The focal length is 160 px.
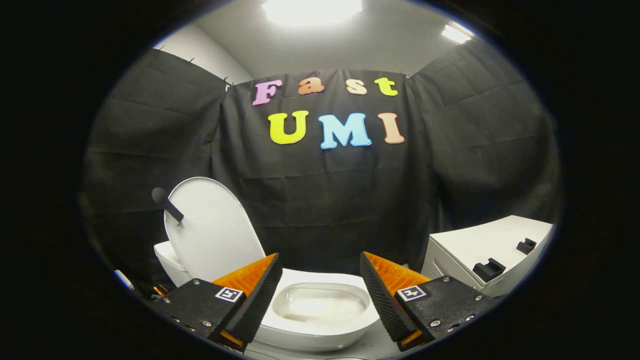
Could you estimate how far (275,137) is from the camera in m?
1.14

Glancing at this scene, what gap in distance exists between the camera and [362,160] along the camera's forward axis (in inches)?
43.03

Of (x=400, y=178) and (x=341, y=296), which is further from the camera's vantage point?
(x=400, y=178)

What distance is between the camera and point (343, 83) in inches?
44.63

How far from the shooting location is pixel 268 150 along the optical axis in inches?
44.33

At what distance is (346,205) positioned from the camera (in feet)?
3.56

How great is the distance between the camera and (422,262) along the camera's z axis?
1.00 metres

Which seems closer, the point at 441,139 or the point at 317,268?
the point at 441,139

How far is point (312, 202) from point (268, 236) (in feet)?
1.45

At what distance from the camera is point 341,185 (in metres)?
1.09

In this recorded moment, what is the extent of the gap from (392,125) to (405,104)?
31.4cm

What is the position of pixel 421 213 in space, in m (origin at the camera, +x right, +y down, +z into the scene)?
(0.715, 0.233, 1.066)

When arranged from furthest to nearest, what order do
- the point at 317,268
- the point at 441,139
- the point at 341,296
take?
the point at 317,268, the point at 441,139, the point at 341,296

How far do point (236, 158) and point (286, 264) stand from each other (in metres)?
1.00

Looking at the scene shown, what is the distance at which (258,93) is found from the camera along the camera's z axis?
116.5 centimetres

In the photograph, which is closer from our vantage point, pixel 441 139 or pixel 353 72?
pixel 441 139

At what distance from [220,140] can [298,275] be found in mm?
1287

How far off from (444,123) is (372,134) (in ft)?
1.86

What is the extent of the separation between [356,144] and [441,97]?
0.84 meters

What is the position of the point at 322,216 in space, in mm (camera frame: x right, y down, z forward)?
(-23, 232, 1086)

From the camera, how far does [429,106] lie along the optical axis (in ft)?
3.14

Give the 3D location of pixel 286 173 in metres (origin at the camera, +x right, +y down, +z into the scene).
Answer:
(-0.274, -0.103, 1.112)

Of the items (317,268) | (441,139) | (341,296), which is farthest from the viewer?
(317,268)
